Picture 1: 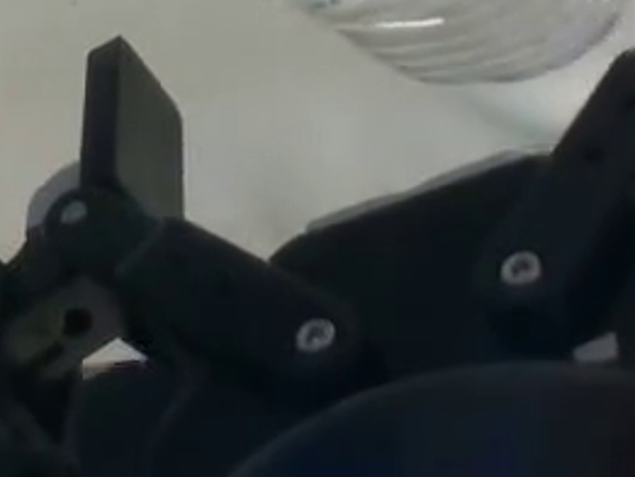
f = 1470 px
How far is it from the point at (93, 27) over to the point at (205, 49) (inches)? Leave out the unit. 2.1
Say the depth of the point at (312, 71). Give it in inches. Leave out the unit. 19.2
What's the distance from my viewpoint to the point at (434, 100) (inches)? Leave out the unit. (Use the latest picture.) 22.5
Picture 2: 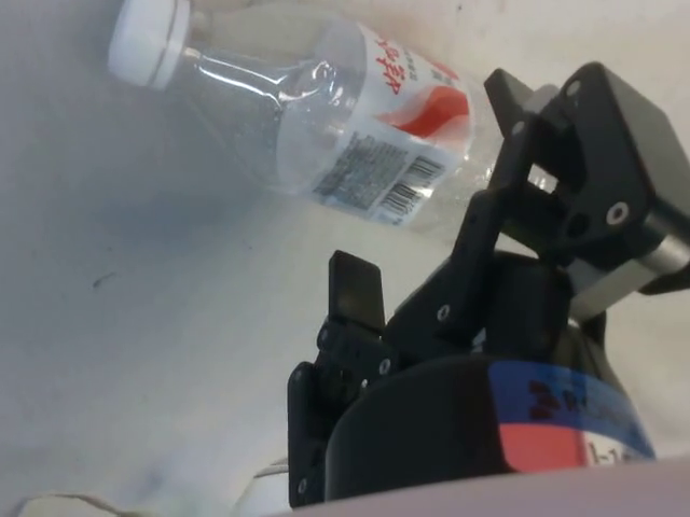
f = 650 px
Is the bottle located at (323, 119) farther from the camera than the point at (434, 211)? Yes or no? No.
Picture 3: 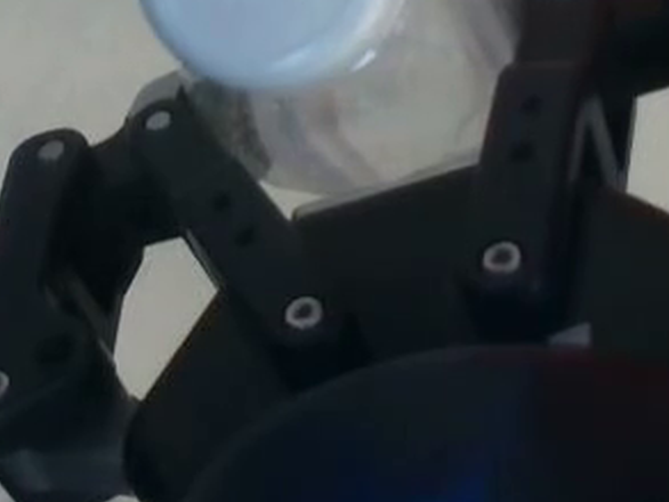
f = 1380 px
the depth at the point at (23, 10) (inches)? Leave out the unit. 16.3
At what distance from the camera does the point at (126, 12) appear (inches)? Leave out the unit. 16.9
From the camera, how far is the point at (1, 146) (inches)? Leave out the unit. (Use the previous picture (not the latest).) 10.9
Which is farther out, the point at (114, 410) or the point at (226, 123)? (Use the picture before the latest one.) point at (114, 410)
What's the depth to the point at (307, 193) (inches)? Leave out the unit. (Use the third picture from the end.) 25.7
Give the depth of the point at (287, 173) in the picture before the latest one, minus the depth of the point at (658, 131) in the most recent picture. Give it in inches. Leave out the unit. -13.7
